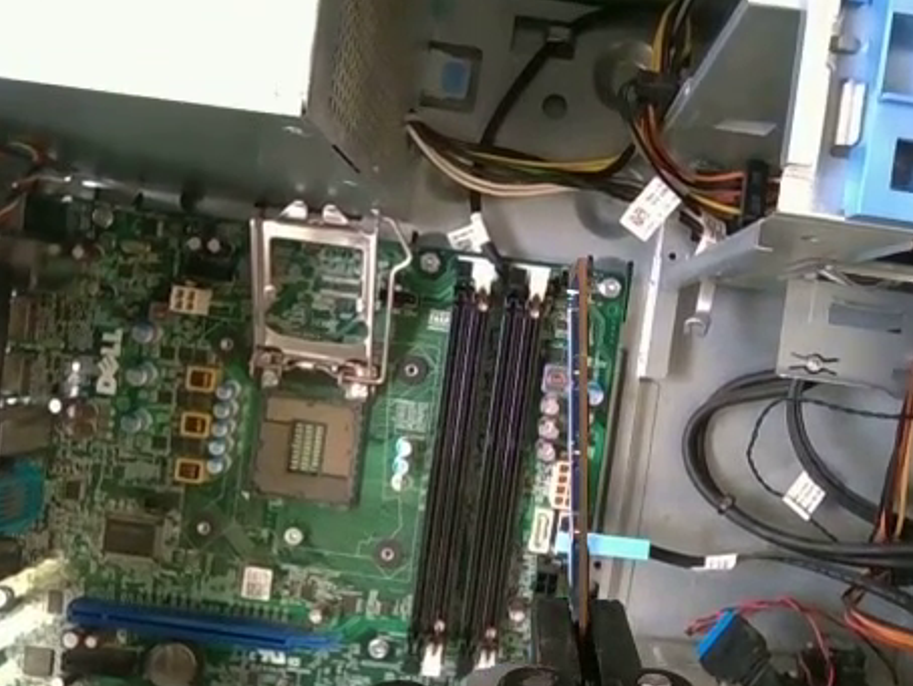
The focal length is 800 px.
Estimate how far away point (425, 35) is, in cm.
31.4
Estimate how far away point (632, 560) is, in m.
0.336
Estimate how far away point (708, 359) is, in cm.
33.2
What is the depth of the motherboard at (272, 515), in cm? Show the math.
Real span: about 21.5 cm
Edges: (8, 492), (555, 540)
Apparent span = sqrt((555 - 8)^2 + (540 - 492)^2) = 549 px
Distance = focal length * real span / apparent span = 800 * 21.5 / 549 = 31.3 cm
